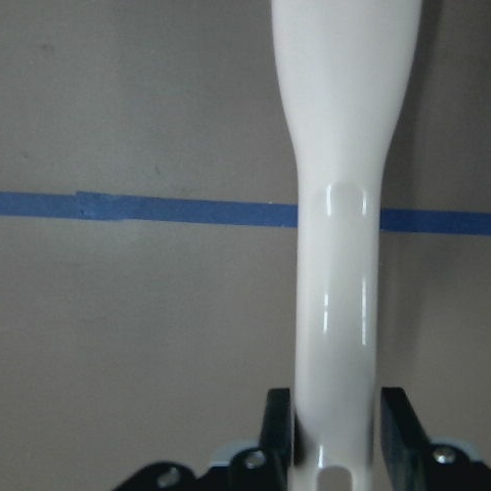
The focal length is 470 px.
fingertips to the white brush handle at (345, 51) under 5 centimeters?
nope
